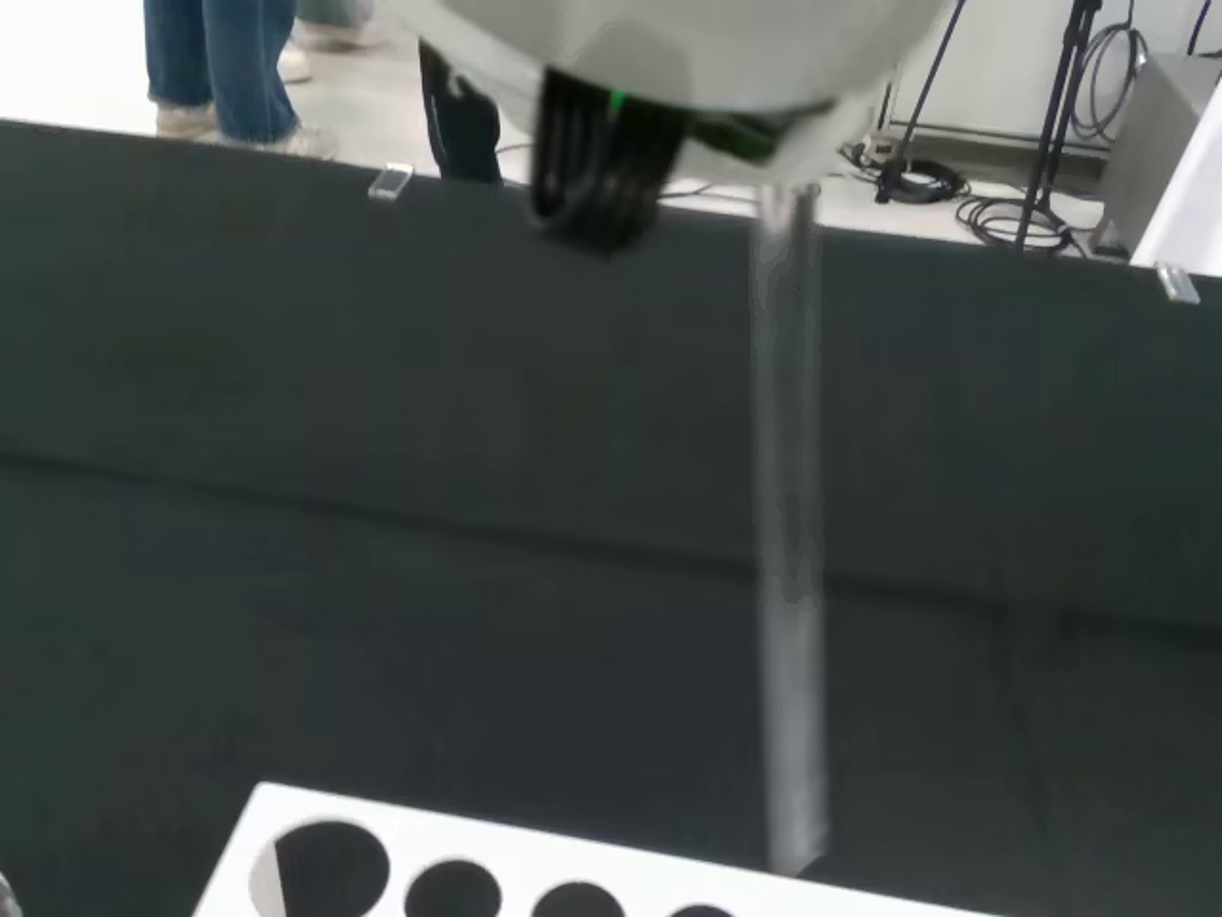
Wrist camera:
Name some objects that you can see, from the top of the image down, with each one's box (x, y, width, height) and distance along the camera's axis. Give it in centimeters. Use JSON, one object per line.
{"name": "black tripod", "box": [1016, 0, 86, 252], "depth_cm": 239.4}
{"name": "coiled black cable", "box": [1073, 0, 76, 143], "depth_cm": 259.2}
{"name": "black tripod", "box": [876, 0, 90, 204], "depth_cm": 264.1}
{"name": "gray metal box", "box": [1092, 55, 130, 197], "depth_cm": 208.0}
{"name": "coiled black cable", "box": [840, 143, 130, 61], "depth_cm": 268.3}
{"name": "metal clip", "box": [369, 164, 45, 39], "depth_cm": 76.0}
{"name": "coiled black cable", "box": [957, 195, 129, 61], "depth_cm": 256.1}
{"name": "metal clip", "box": [1155, 264, 46, 42], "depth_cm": 73.2}
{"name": "white rack with holes", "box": [197, 785, 767, 132], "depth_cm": 26.9}

